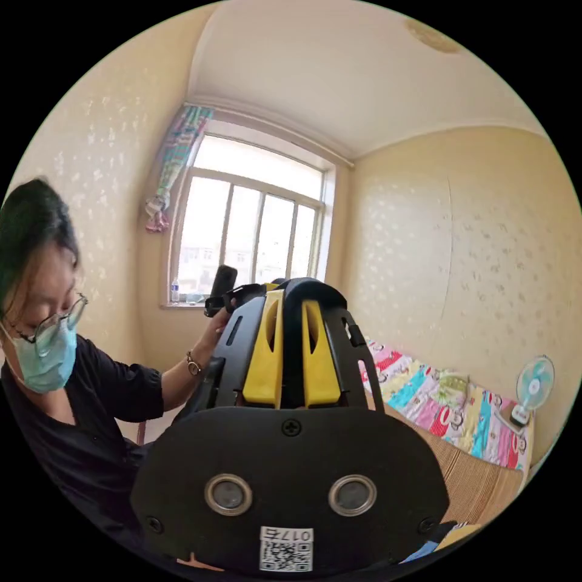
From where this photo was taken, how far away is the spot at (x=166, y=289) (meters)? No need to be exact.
Around 1.61 m.
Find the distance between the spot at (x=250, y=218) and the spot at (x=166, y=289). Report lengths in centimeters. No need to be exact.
Looks like 139 cm.
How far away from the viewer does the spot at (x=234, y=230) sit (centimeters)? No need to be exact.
204 cm or so.
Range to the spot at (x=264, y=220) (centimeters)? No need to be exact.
Roughly 221 cm.
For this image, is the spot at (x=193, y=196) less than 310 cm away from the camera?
yep
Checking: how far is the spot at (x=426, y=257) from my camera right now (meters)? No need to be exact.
The depth is 1.54 m.
